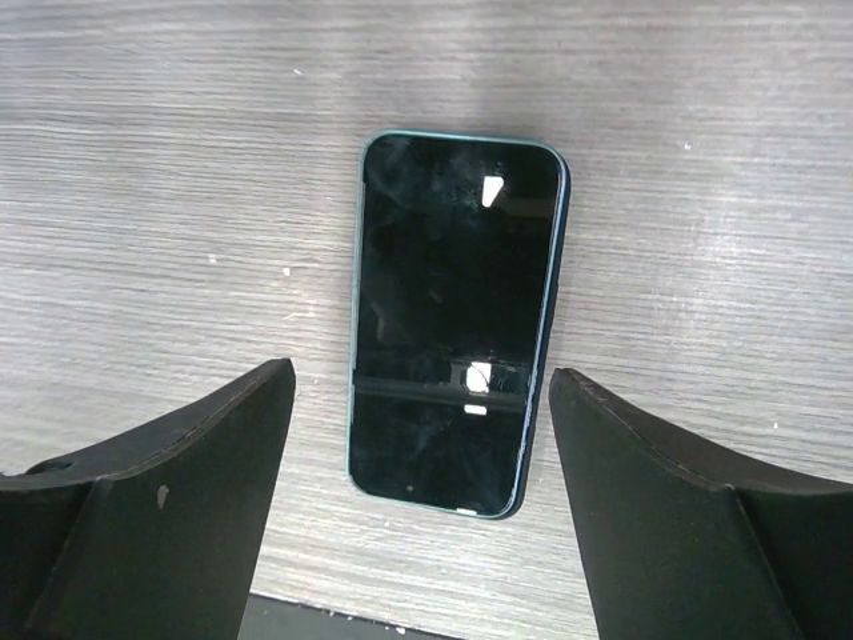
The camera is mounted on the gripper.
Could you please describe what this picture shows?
A smartphone with a dark, glossy screen lies on a grey wood-grain surface between two black gripper fingers.
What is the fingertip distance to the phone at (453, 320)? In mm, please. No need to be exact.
Looks like 49 millimetres.
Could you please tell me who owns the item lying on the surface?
Sorry, the photo can't show that.
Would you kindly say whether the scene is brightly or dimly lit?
It's brightly lit.
